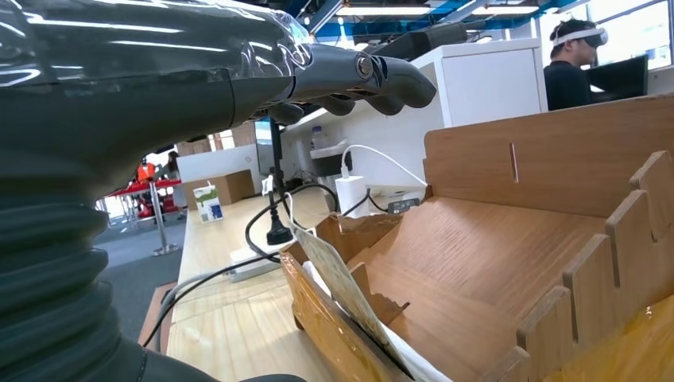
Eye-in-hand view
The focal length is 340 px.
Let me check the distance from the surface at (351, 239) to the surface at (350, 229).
1.0cm
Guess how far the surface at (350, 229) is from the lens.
30.7cm
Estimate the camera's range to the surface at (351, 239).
30.8cm
